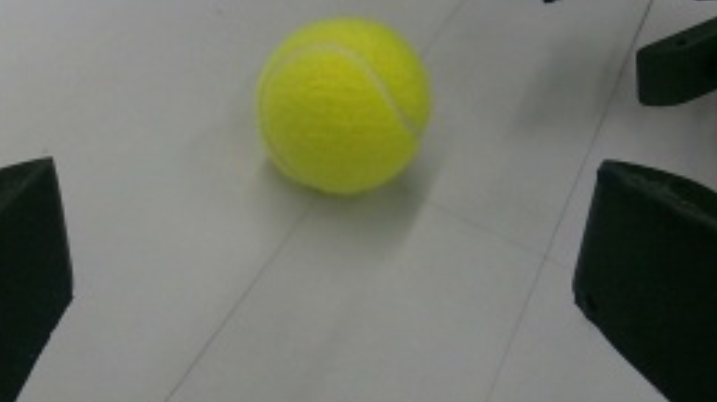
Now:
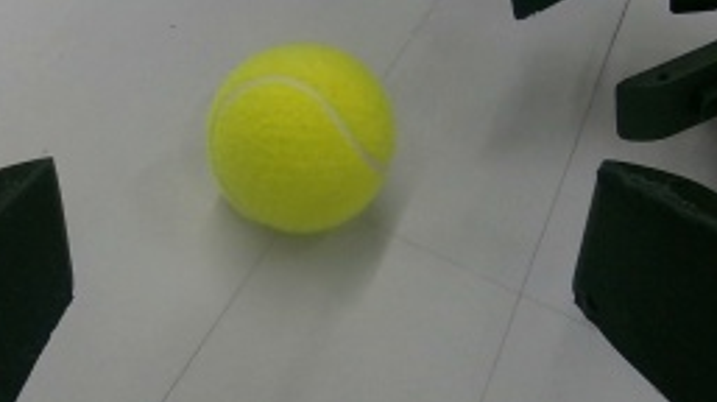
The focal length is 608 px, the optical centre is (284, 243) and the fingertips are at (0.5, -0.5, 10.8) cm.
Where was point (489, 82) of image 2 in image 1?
[517, 66]
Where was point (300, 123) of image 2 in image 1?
[344, 86]
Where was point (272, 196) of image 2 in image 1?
[316, 154]
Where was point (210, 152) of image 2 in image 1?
[259, 115]
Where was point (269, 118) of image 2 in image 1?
[316, 81]
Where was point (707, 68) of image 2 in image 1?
out of view
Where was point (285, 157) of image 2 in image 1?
[331, 117]
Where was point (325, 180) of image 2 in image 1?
[366, 139]
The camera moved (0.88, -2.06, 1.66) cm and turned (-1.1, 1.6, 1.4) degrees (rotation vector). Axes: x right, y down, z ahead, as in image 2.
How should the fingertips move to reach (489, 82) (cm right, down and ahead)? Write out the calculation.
In image 1: (517, 66)
Lens distortion: small
Without the rotation = (517, 66) rotated by (1.1, -1.6, -1.4) degrees = (495, 50)
Disparity in y = 50 − 82 = -32 px
Pixels from centre = 50 − 243 = -193 px
Depth = (focal length × move down − pixels from centre × move ahead) ÷ disparity = (608 × (-2.06) − (-193) × 1.66) ÷ (-32) = (-1252.48 − (-320.38)) ÷ (-32) = -932.1 ÷ (-32) = 29.1 cm
Right of the camera = (x − centre x) × depth ÷ focal length = (489 − 284) × 29.1 ÷ 608 = 9.8 cm
Down from the camera = (y − centre y) × depth ÷ focal length = (82 − 243) × 29.1 ÷ 608 = -7.7 cm
From the fingertips = (right, down, depth) − fingertips = (9.8, -7.7, 29.1) − (0.5, -0.5, 10.8) = (9.3, -7.2, 18.3) cm
If I closed now, would that point be between the fingertips? no
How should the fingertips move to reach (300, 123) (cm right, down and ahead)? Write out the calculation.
In image 1: (344, 86)
Lens distortion: small
Without the rotation = (344, 86) rotated by (1.1, -1.6, -1.4) degrees = (323, 73)
Disparity in y = 73 − 123 = -50 px
Pixels from centre = 73 − 243 = -170 px
Depth = (focal length × move down − pixels from centre × move ahead) ÷ disparity = (608 × (-2.06) − (-170) × 1.66) ÷ (-50) = (-1252.48 − (-282.2)) ÷ (-50) = -970.28 ÷ (-50) = 19.4 cm
Right of the camera = (x − centre x) × depth ÷ focal length = (300 − 284) × 19.4 ÷ 608 = 0.5 cm
Down from the camera = (y − centre y) × depth ÷ focal length = (123 − 243) × 19.4 ÷ 608 = -3.8 cm
From the fingertips = (right, down, depth) − fingertips = (0.5, -3.8, 19.4) − (0.5, -0.5, 10.8) = (0.0, -3.3, 8.6) cm
If I closed now, would that point be between the fingertips? no
